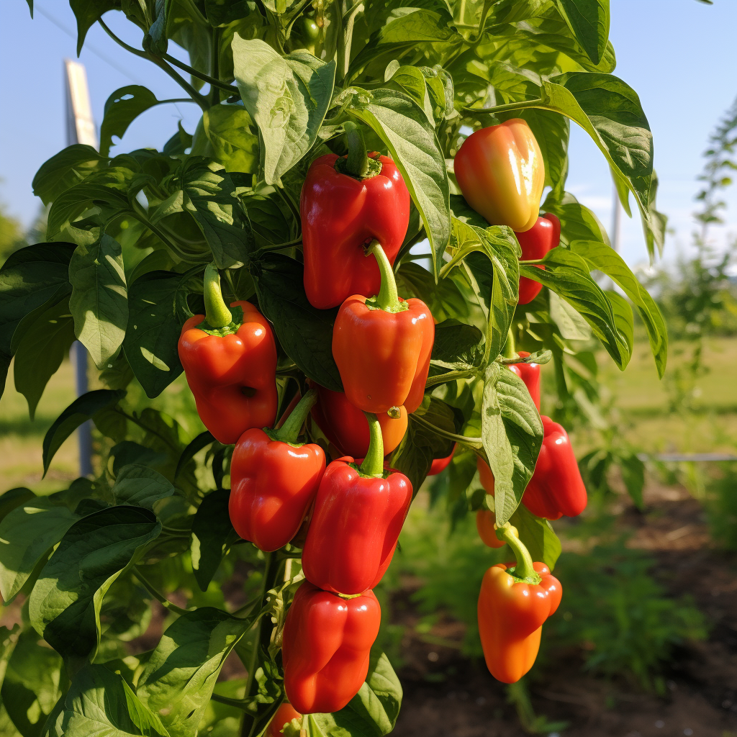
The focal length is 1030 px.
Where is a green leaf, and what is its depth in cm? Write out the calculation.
Pixel: (410, 157)
Opposite edges: (378, 89), (441, 263)
Apparent span = √((441 - 378)² + (263 - 89)²) = 185 px
Real span ≈ 11.0 cm
Distance from the camera = focal length × real span / apparent span = 1030 × 11.0 / 185 = 61.2 cm
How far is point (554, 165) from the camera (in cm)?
86.5
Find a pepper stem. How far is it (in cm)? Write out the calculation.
Pixel: (386, 280)
Opposite edges: (374, 238), (392, 312)
Apparent span = √((392 - 374)² + (312 - 238)²) = 76 px
Real span ≈ 4.9 cm
Distance from the camera = focal length × real span / apparent span = 1030 × 4.9 / 76 = 66.4 cm
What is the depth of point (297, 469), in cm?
70.0
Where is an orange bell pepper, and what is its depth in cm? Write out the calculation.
Pixel: (502, 174)
Opposite edges: (491, 125), (515, 230)
Apparent span = √((515 - 491)² + (230 - 125)²) = 108 px
Real span ≈ 7.9 cm
Distance from the camera = focal length × real span / apparent span = 1030 × 7.9 / 108 = 75.3 cm
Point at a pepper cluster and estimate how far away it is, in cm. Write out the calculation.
Pixel: (369, 416)
Opposite edges: (338, 707), (387, 159)
Apparent span = √((387 - 338)² + (707 - 159)²) = 550 px
Real span ≈ 37.8 cm
Distance from the camera = focal length × real span / apparent span = 1030 × 37.8 / 550 = 70.8 cm
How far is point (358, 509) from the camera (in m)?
0.69
